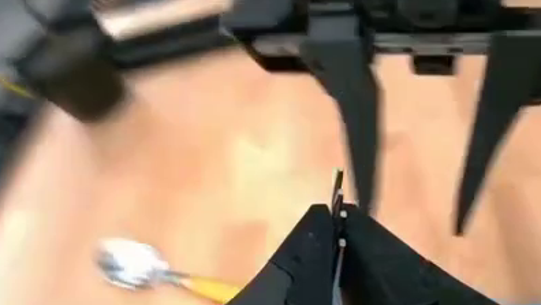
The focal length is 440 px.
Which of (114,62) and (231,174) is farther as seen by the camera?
(114,62)

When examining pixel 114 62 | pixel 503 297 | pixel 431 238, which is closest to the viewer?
pixel 503 297

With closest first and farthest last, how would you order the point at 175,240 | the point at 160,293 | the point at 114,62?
the point at 160,293 < the point at 175,240 < the point at 114,62

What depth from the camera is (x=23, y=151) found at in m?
0.595

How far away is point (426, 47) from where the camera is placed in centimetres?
19.2

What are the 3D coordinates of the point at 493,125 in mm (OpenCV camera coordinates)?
(86, -10, 166)

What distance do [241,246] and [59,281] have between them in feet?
0.604

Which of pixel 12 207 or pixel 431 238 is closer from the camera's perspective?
pixel 431 238

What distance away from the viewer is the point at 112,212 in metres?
0.469

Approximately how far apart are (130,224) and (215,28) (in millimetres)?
305

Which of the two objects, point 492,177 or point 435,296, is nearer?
point 435,296

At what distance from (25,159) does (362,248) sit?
602mm

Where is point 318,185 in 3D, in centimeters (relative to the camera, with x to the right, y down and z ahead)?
(4.5, 3.0, 40.7)

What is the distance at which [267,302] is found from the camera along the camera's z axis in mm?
61

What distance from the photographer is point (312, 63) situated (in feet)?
0.630

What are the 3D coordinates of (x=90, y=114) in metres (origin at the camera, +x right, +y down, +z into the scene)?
(-0.227, -0.048, 0.571)

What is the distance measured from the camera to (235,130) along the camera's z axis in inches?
19.44

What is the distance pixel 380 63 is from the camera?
19.37 inches

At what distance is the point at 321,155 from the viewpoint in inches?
16.95

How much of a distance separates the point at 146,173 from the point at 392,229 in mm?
275

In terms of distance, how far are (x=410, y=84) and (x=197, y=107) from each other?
9.85 inches

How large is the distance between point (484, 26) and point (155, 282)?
334 mm

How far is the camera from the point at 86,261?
43.5cm
